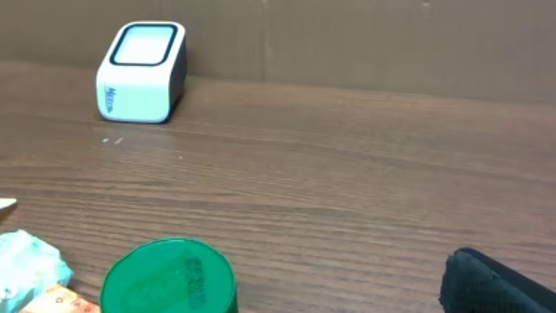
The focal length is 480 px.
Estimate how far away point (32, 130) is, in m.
0.56
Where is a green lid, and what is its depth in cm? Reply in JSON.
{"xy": [168, 303], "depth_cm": 22.0}
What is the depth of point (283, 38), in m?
0.63
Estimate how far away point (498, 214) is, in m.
0.38
